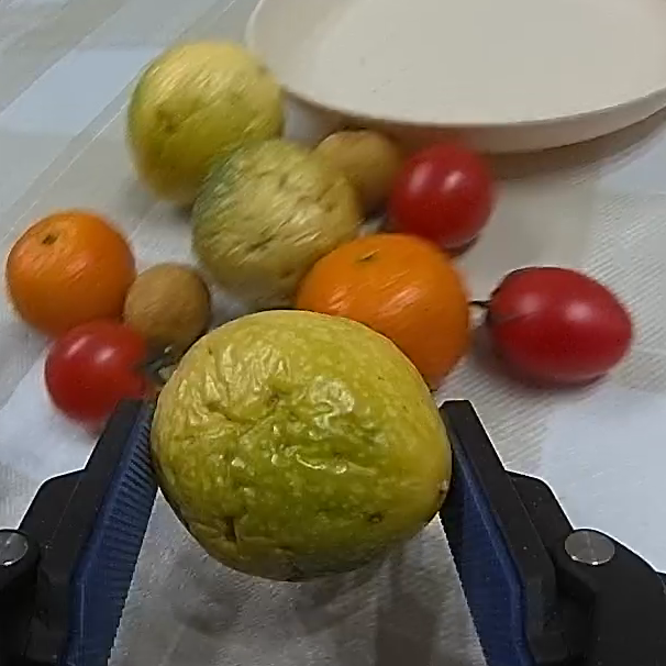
[request] To decrease the gap between the small red tomato at (557, 325) and the round tomato at (93, 369) by moving only the small red tomato at (557, 325), do I sweep it right or left in the image?
[reply] left
[request] If a robot asked for the item further left, in the camera's view, chose wrongly, which did it take, the small red tomato at (557, 325) or the wrinkled yellow-green citrus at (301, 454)?
[reply] the small red tomato
[request] If the image's left-right axis were kept as is, which side of the wrinkled yellow-green citrus would the round tomato at (93, 369) be on: left or right?
[reply] left
[request] If someone wrongly assumed the wrinkled yellow-green citrus and the round tomato at (93, 369) were equally far from the camera, would they underestimate or overestimate how big the round tomato at (93, 369) is compared with the wrinkled yellow-green citrus?
[reply] underestimate
[request] Adding atmospheric haze in post, where far objects fade toward gray, which of the small red tomato at (557, 325) or the wrinkled yellow-green citrus would keep more of its original color?
[reply] the wrinkled yellow-green citrus
